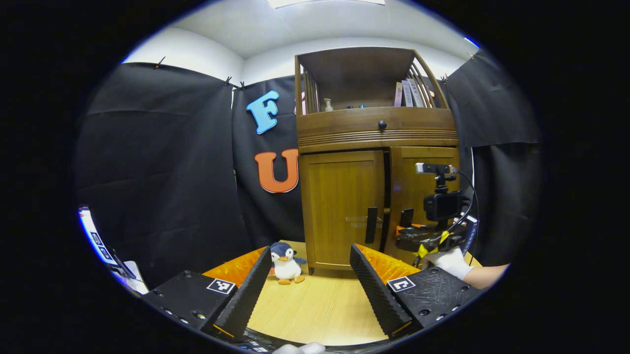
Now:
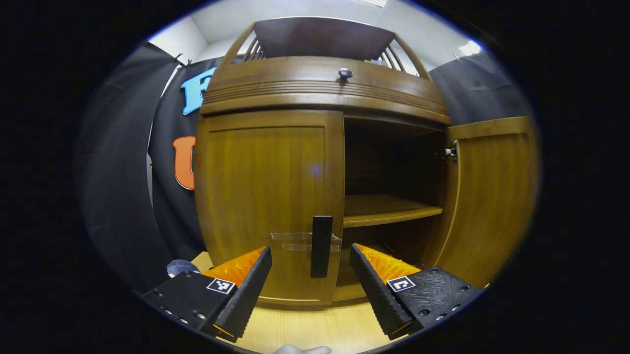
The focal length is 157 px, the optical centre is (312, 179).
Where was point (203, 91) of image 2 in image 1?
[269, 114]
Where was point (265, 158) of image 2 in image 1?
[344, 178]
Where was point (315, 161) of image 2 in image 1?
[370, 179]
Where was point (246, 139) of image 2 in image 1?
[333, 169]
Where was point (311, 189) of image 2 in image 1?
[368, 193]
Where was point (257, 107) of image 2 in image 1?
[335, 150]
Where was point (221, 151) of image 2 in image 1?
[318, 175]
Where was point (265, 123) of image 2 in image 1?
[342, 160]
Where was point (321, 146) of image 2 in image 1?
[372, 172]
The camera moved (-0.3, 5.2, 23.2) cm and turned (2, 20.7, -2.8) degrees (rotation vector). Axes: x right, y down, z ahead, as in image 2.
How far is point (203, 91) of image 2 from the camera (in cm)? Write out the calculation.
Match in image 1: (269, 114)
Lens distortion: too large to triangulate
Estimated depth ≈ 55.3 cm
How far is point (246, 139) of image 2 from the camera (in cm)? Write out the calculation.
Match in image 1: (333, 169)
Lens distortion: too large to triangulate
Estimated depth ≈ 22.5 cm
